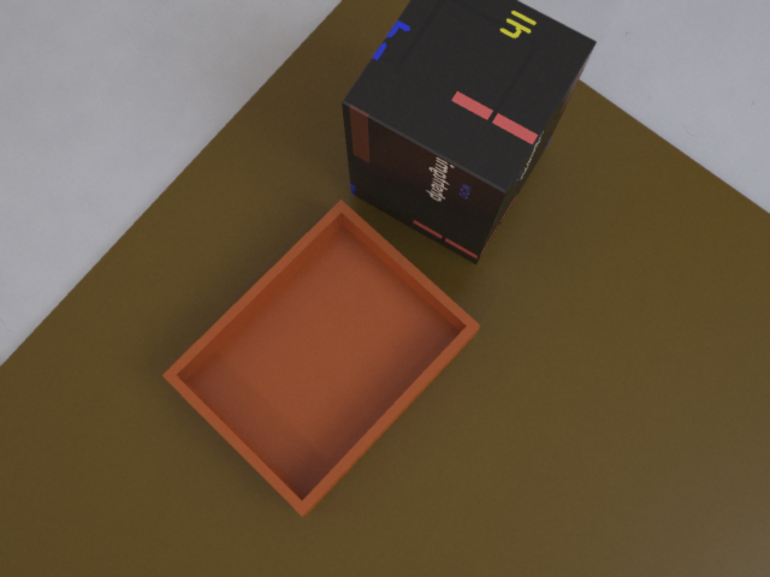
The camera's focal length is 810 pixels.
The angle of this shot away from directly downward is 14°.
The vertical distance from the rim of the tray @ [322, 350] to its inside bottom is 17 millimetres.
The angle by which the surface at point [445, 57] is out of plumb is 90°.
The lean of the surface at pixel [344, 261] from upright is 90°.
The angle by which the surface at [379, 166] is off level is 90°.
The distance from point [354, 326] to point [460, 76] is 121 millimetres.
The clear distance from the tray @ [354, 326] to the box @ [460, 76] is 11 millimetres.
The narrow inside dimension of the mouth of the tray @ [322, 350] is 73 millimetres.
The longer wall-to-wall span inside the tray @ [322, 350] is 97 millimetres.
